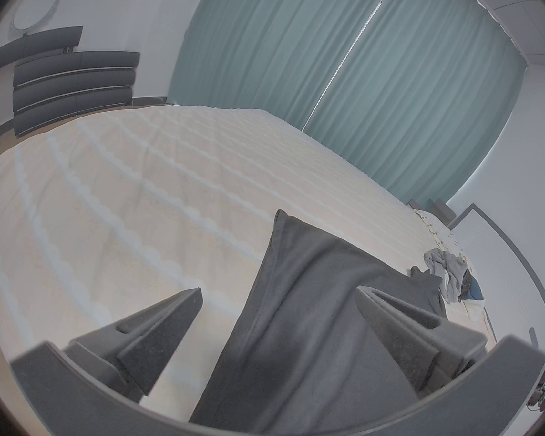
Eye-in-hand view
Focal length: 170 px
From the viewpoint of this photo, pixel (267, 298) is 7.0 inches away.
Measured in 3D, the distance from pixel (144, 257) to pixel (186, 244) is 1.9 inches.
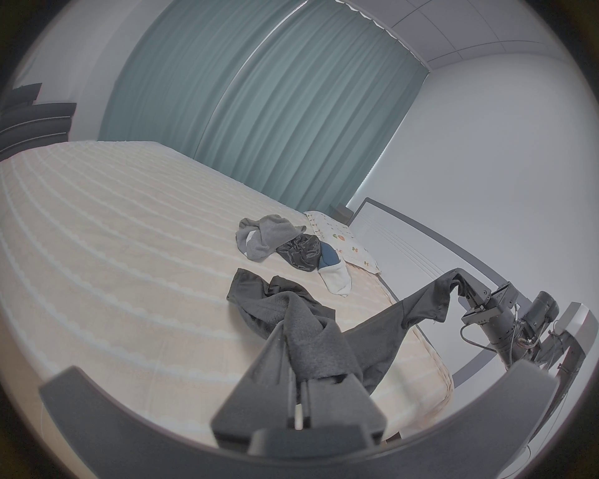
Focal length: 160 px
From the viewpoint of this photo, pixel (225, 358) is 8.3 inches away.
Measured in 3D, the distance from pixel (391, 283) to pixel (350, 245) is 13.3 inches.
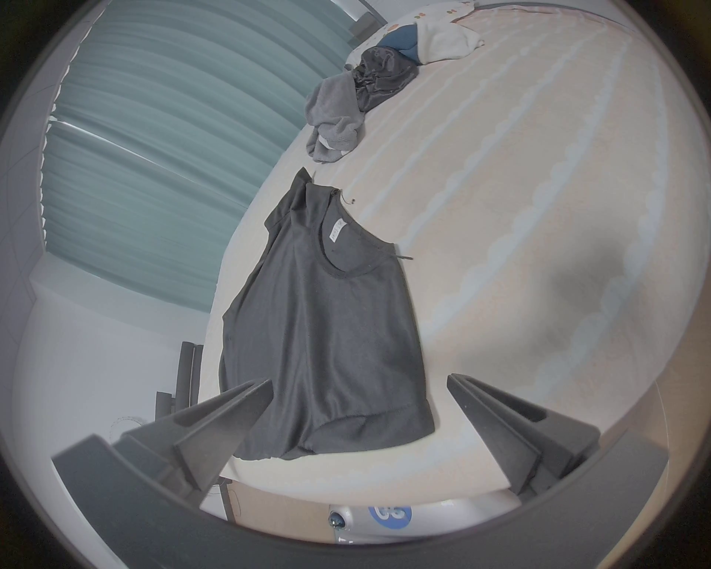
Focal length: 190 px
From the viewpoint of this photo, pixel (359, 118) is 12.9 inches away.
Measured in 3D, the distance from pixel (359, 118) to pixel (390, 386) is 18.5 inches.
